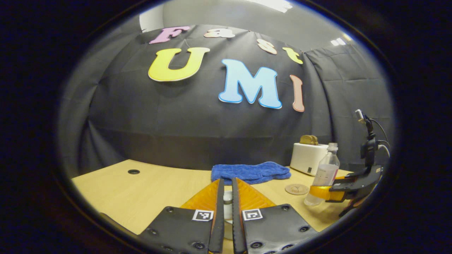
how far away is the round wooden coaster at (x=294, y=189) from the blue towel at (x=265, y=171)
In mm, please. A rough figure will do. 167
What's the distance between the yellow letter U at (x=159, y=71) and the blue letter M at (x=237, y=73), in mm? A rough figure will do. 441
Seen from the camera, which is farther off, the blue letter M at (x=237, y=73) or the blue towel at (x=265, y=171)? blue letter M
